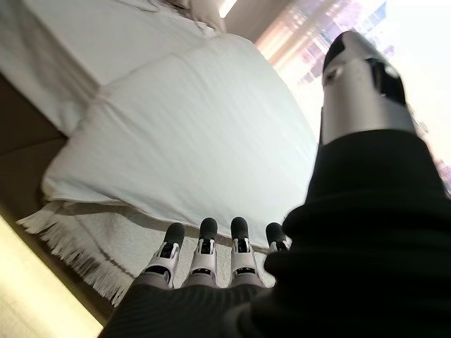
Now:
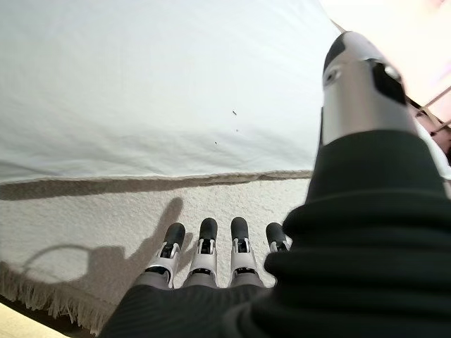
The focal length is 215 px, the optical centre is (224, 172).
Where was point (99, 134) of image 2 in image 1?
[226, 210]
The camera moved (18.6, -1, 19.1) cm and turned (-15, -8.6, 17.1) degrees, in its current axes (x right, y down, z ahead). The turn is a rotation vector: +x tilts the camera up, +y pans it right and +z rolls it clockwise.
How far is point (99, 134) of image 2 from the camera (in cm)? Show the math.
Match in image 1: (226, 210)
Lens distortion: small
Corrected for the turn = (226, 210) rotated by (15, 8.6, -17.1) degrees = (261, 147)
Disparity in x = 261 - 99 = 162 px
Pixels from centre = 261 - 224 = 37 px
Depth = (focal length * move right - pixels from centre * move ahead) / disparity = (215 * 18.6 - 37 * 19.1) / 162 = (3999 - 706.7) / 162 = 3292.3 / 162 = 20.3 cm
